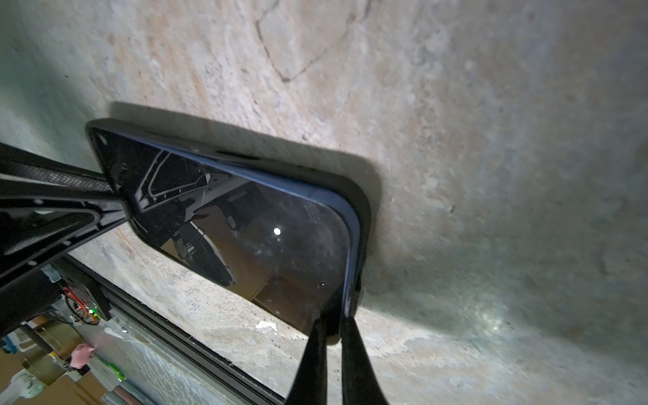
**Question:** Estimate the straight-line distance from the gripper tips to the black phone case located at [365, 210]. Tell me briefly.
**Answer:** About 51 millimeters from the black phone case located at [365, 210].

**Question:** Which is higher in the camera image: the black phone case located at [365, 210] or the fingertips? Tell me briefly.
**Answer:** In the camera image, the black phone case located at [365, 210] appears higher than the fingertips.

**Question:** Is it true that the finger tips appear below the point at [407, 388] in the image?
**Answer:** No.

